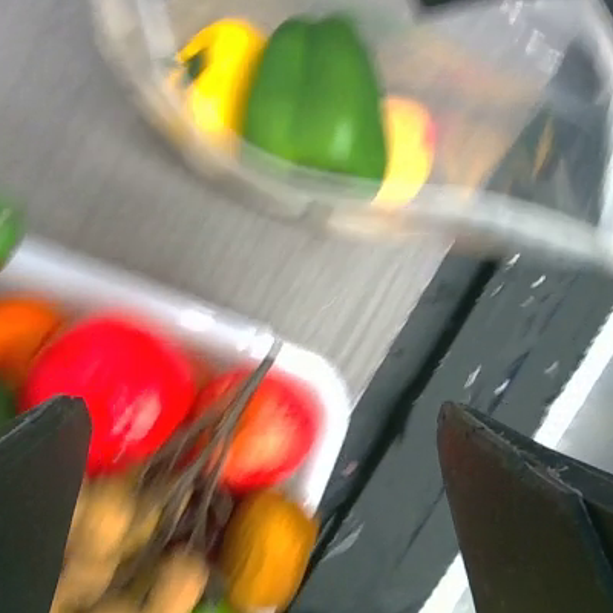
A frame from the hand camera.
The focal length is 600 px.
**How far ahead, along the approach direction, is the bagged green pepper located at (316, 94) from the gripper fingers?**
around 19.6 cm

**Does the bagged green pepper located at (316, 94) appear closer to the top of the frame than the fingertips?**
yes

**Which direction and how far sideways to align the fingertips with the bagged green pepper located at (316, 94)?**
right 2.6 cm

